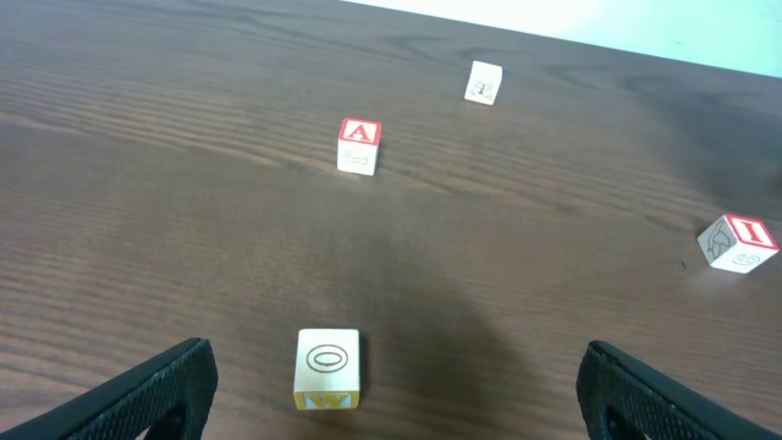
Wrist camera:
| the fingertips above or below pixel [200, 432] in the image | above |
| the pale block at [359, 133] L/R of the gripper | left |
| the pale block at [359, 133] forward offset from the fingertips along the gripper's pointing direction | 9 inches |
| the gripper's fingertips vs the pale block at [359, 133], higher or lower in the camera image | lower |
